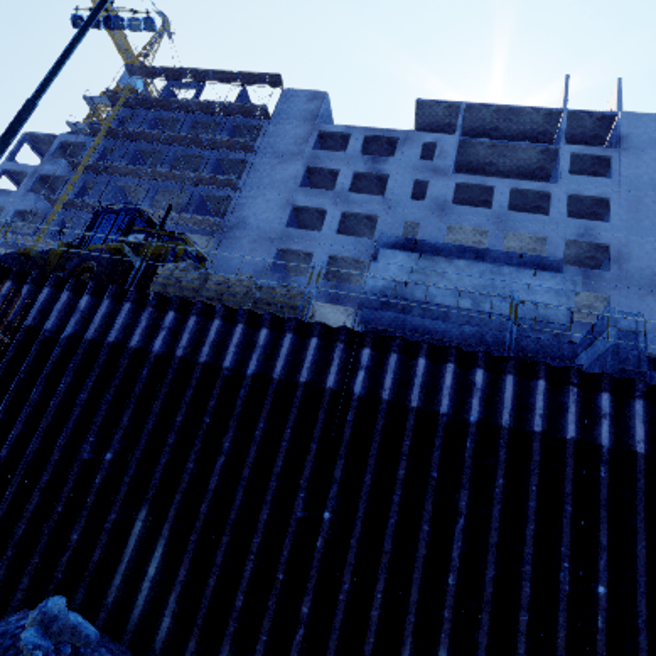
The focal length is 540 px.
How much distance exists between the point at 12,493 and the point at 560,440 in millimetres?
9324

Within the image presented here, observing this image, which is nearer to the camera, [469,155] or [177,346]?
[177,346]

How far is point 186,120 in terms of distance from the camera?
155 feet

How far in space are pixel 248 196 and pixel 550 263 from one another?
3422cm

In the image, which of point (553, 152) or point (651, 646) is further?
point (553, 152)

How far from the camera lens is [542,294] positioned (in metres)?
10.6

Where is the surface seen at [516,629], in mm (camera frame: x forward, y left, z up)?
(7898, -2605, -4116)

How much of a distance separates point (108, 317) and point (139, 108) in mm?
44577

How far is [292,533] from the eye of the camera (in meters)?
8.78

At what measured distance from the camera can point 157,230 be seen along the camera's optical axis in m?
16.2

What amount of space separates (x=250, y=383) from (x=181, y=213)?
33.6 m

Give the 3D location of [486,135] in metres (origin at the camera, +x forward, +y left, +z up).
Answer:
(46.40, -14.00, 17.15)

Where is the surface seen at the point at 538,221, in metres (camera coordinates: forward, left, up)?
(37.97, -14.99, 7.72)

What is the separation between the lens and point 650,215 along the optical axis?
37005 mm

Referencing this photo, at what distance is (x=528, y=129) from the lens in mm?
44584

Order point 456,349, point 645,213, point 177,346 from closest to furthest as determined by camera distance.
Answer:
point 456,349, point 177,346, point 645,213

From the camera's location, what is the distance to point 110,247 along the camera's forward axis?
1467 cm

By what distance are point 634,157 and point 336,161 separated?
881 inches

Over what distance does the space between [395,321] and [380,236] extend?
261 cm

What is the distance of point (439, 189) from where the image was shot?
4031 centimetres

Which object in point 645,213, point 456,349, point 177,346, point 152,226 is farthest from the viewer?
point 645,213

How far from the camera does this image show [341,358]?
9.92 meters

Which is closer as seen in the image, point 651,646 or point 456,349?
point 651,646
